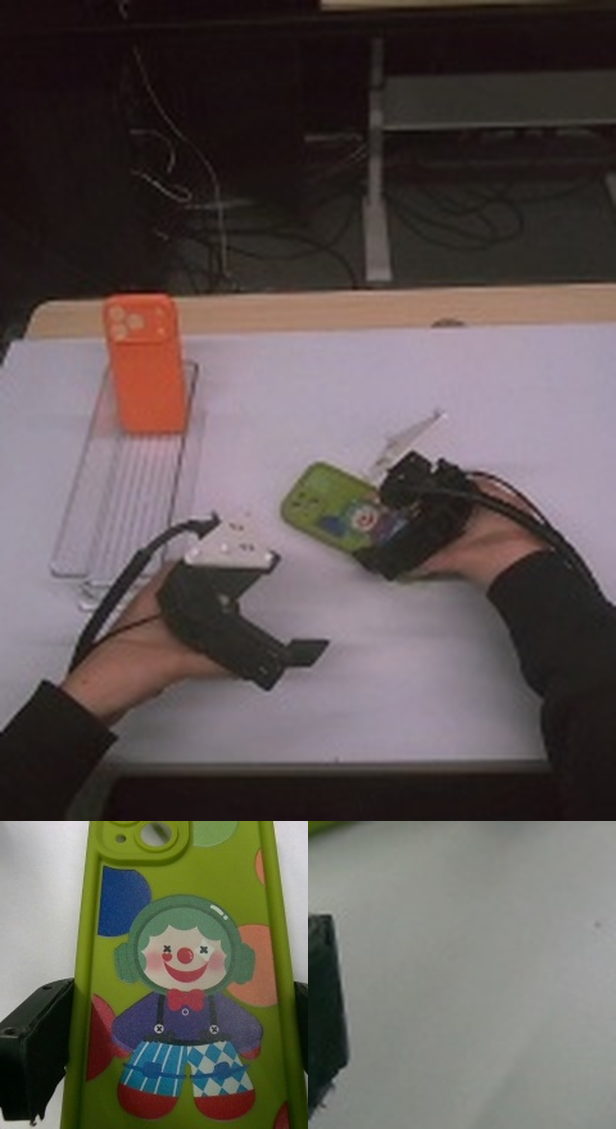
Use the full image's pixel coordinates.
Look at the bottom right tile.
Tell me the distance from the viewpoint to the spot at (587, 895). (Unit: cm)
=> 15.6 cm
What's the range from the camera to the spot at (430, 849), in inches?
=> 6.4 in
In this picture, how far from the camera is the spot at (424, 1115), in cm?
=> 13.8 cm
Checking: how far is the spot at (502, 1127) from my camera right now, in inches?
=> 5.4 in
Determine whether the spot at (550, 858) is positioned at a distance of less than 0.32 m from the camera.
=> Yes
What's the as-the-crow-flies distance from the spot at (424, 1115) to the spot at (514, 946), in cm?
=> 4.1 cm
